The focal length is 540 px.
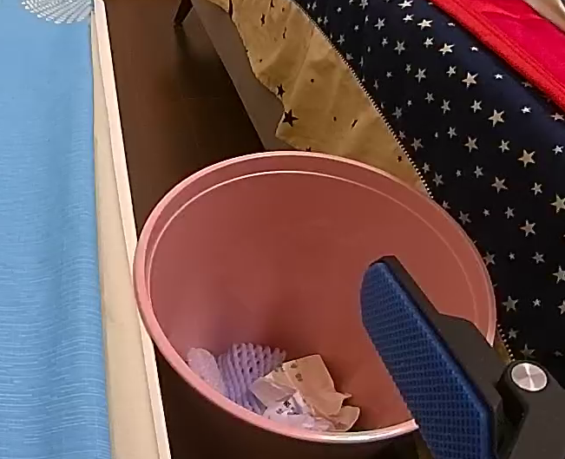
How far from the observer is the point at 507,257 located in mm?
355

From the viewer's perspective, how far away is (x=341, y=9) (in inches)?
20.29

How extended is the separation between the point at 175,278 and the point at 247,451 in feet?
0.499

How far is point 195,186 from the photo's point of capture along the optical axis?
38.8cm

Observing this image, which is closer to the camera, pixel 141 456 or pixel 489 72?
pixel 141 456

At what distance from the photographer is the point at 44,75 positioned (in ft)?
1.453

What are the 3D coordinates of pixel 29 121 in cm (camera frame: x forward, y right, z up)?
(39.1, -20.4, 8.4)

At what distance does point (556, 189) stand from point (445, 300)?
0.128 meters

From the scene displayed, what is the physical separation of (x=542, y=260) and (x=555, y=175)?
0.055 m

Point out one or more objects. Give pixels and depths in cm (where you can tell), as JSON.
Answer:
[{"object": "pale purple foam net", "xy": [244, 368]}, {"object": "pink trash bin", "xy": [317, 245], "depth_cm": 47.3}, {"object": "bed", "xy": [533, 36], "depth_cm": 37.9}]

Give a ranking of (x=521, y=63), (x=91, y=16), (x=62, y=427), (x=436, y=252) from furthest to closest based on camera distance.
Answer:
(x=91, y=16), (x=436, y=252), (x=521, y=63), (x=62, y=427)

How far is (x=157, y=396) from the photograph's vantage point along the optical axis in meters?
0.259

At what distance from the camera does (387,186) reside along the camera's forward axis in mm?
436

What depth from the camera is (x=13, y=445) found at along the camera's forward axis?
216mm

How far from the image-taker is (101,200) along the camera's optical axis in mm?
343

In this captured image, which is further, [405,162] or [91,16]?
[91,16]

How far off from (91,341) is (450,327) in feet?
0.712

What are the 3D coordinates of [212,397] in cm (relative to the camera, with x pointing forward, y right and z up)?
(26.6, -3.2, -8.7)
